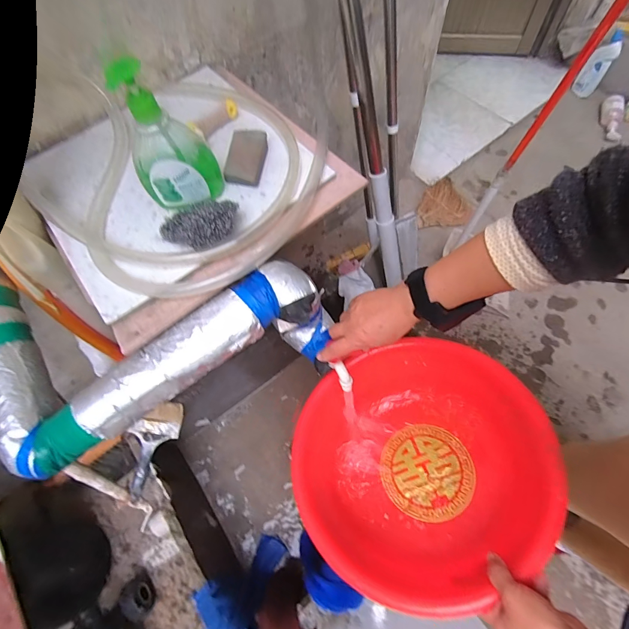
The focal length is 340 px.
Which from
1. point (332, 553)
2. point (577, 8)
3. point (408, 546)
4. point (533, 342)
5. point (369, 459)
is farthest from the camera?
point (577, 8)

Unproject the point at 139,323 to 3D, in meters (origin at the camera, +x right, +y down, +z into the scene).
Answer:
(-0.214, 0.011, 0.417)

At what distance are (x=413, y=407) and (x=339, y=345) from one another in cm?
27.9

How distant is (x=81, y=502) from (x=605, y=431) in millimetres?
1517

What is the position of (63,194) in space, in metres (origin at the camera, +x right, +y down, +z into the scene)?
(-0.372, -0.177, 0.505)

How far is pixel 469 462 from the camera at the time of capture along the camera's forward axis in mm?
574

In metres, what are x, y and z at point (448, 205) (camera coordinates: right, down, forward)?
(0.490, -0.400, 1.251)

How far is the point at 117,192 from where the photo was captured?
19.55 inches

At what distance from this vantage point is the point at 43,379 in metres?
0.447

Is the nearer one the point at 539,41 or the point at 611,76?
the point at 611,76

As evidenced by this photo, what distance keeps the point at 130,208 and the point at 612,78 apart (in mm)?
1926

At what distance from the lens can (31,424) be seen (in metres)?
0.397

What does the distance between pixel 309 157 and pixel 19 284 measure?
467 mm

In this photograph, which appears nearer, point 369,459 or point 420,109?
point 369,459

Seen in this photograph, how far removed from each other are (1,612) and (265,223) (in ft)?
2.821

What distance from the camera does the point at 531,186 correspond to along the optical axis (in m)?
1.346

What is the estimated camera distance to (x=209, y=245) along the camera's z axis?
1.375ft

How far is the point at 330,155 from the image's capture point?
1.649 feet

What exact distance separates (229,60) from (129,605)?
1211 millimetres

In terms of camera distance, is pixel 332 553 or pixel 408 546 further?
pixel 408 546

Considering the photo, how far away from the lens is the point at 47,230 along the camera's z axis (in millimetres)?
479

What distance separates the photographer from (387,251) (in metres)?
0.734

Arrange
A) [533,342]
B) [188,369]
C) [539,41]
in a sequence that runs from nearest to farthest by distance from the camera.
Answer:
1. [188,369]
2. [533,342]
3. [539,41]
